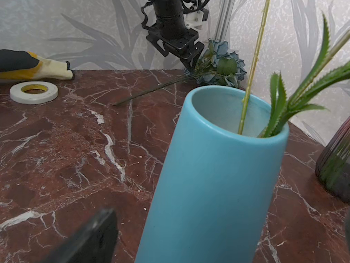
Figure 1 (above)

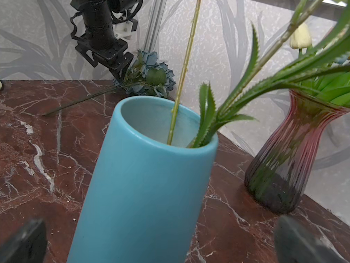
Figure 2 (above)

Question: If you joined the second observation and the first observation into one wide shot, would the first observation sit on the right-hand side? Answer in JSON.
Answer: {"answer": "no"}

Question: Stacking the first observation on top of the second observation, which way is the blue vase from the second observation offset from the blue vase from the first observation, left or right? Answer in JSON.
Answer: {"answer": "left"}

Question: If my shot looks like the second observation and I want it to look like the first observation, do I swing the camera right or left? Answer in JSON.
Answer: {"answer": "left"}

